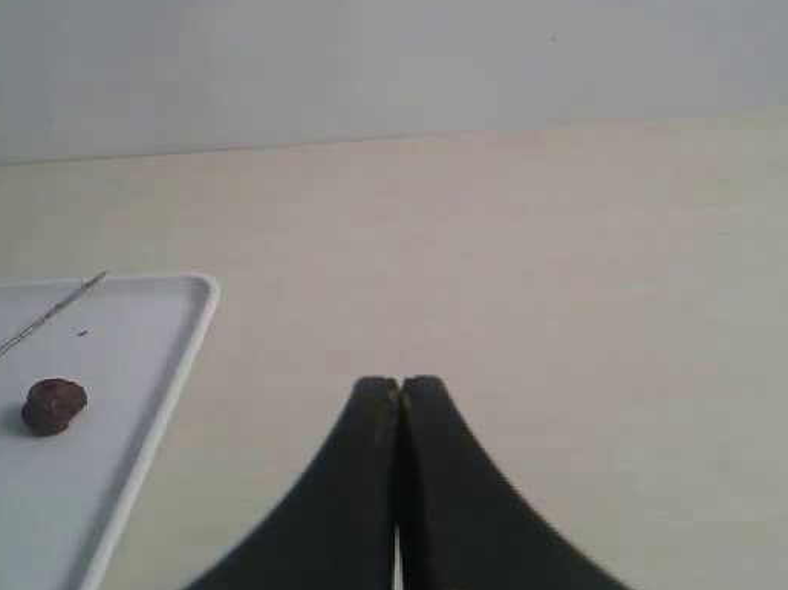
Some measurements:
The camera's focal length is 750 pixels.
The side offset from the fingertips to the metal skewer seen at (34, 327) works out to 225 millimeters left.
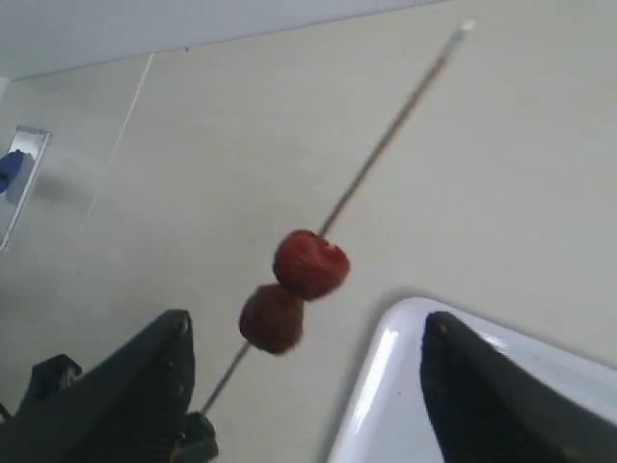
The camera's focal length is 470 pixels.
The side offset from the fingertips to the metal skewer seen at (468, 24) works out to 123 millimeters right.
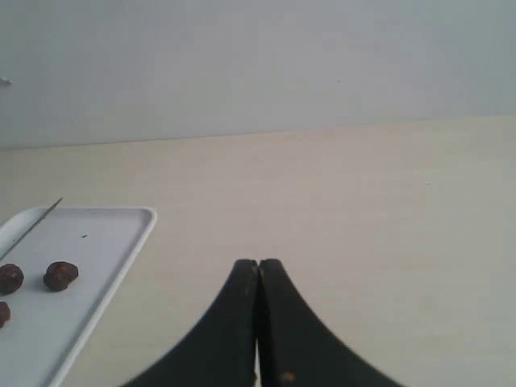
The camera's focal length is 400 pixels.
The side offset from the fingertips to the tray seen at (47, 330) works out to 183 millimeters left.
